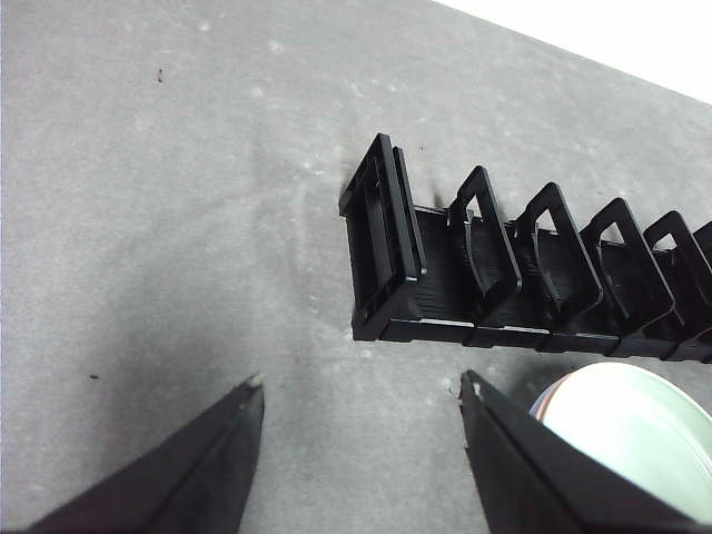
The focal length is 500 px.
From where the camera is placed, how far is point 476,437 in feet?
0.353

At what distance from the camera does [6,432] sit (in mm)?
241

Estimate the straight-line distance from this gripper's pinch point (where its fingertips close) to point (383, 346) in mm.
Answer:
229

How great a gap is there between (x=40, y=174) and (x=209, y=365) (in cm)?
16.5

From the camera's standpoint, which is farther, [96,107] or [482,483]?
[96,107]

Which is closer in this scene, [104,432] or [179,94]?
[104,432]

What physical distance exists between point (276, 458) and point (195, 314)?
99 mm

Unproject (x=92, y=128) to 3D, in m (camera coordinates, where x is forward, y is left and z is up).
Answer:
(0.355, 0.190, 0.097)

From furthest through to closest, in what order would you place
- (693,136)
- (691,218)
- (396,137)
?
1. (693,136)
2. (691,218)
3. (396,137)

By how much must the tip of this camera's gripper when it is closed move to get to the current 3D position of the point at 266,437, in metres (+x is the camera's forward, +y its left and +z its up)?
(0.164, 0.057, -0.067)

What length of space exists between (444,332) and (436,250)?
0.265 feet

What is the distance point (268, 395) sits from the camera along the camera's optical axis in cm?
30.0

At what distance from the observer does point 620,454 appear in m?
0.352

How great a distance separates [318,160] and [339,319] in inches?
5.88

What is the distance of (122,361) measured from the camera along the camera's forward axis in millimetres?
279

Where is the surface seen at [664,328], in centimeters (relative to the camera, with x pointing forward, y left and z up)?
(45.0, -26.6, -5.4)

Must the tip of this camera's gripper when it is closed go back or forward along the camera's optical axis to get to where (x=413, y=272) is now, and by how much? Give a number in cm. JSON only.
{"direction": "forward", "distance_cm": 16.6}

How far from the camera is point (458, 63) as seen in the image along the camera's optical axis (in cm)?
61.2

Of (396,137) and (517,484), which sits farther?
(396,137)

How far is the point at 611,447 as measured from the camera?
35.2 cm

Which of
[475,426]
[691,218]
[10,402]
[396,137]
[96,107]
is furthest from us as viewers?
[691,218]

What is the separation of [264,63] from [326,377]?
30.5 cm

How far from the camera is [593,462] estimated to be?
0.267 feet

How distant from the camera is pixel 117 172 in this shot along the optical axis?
342mm

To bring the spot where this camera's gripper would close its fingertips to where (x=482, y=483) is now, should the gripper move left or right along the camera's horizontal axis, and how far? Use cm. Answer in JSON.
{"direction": "right", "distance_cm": 2.3}

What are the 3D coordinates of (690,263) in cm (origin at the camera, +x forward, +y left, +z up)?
(44.7, -28.6, 0.4)

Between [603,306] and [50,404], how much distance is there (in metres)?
0.406
